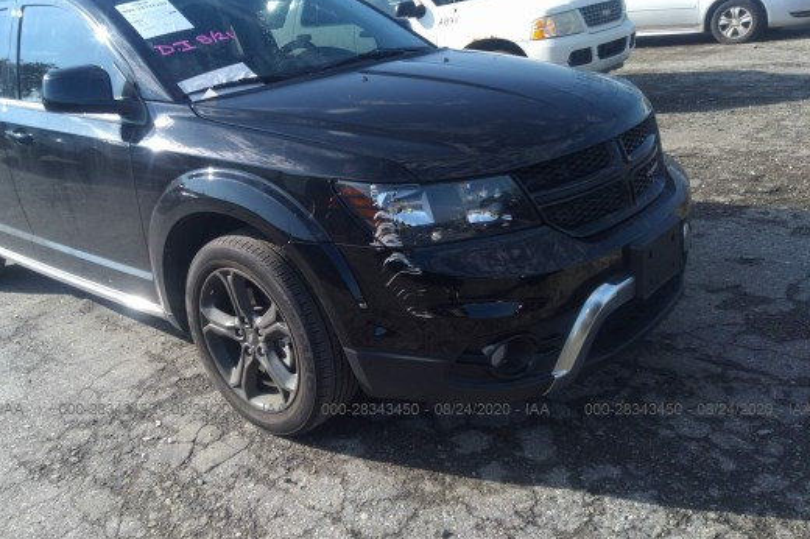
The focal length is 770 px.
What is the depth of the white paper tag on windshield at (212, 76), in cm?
326.6
